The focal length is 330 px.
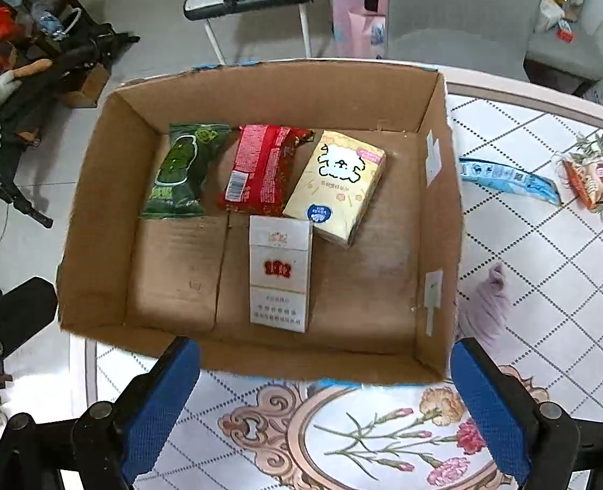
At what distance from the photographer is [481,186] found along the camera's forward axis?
1.051 feet

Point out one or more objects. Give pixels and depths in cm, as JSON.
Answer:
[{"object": "white-and-red carton", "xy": [280, 273], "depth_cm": 29.6}, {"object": "pale yellow tissue pack", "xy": [335, 184], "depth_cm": 28.6}, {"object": "red packet", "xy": [262, 169], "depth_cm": 32.1}, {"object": "green packet", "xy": [178, 171], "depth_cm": 30.9}, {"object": "tabletop", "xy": [567, 291], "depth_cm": 28.3}]

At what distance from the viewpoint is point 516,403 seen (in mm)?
67

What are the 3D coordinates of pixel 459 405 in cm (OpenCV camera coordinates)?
(16.1, 16.7, 28.4)

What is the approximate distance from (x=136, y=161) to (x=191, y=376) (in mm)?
324

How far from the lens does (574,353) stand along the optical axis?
0.268 metres

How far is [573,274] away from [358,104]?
1.021 feet

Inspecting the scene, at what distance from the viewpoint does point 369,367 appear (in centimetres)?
24.1

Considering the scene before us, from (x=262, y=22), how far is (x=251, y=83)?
133.9 centimetres

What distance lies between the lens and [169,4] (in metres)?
1.430

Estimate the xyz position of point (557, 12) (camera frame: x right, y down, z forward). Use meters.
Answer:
(0.740, -0.703, 0.566)

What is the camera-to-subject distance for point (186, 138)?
1.061 ft

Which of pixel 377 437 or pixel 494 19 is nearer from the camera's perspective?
pixel 377 437

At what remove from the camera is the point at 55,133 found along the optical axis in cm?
137.5

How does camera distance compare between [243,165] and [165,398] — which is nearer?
[165,398]

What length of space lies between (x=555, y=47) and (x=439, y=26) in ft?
1.280

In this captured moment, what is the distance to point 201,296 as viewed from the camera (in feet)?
1.097

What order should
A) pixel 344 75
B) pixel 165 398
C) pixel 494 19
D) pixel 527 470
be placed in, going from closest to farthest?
pixel 527 470, pixel 165 398, pixel 344 75, pixel 494 19
